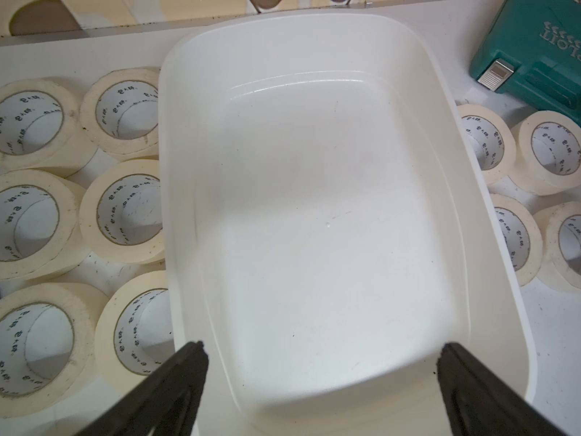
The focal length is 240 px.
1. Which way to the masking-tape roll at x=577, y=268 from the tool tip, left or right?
That's right.
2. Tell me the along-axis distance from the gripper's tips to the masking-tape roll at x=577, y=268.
Estimated 21.1 centimetres.
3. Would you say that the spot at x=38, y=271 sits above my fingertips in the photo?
Yes.
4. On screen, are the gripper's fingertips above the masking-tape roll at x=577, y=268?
No.
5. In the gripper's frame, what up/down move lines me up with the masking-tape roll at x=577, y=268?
You'd move 12.7 centimetres down.
